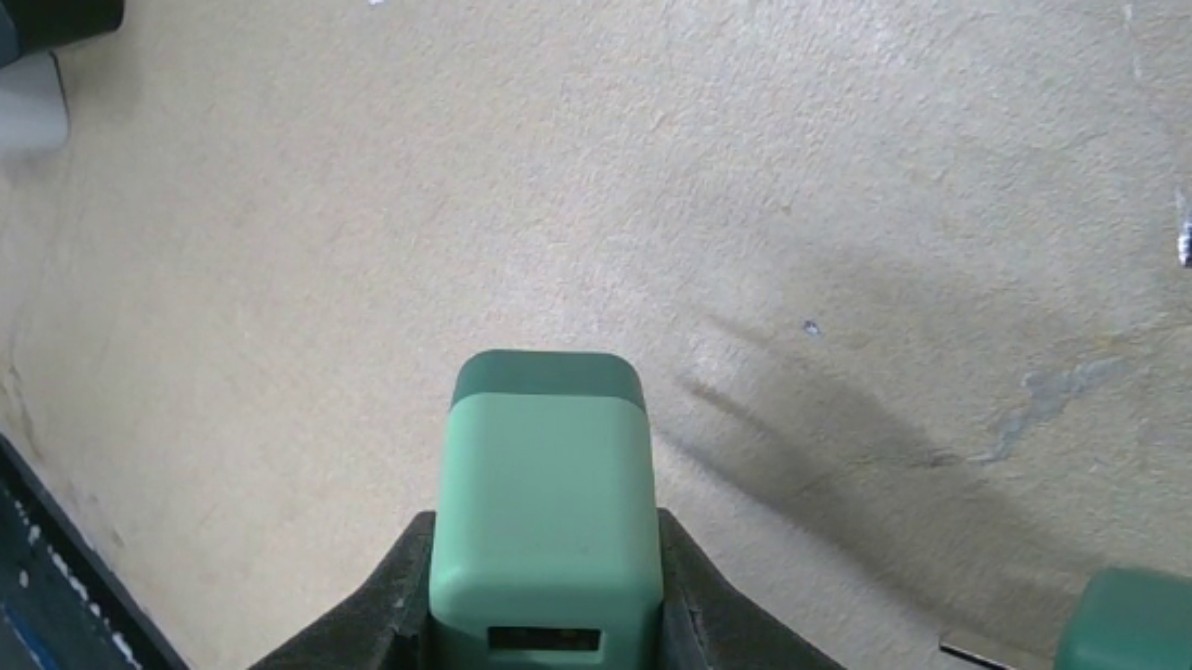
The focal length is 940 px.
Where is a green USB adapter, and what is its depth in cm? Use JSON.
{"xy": [549, 523], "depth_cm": 10.7}
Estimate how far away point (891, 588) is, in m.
0.153
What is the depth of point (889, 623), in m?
0.154
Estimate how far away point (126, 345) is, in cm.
30.7
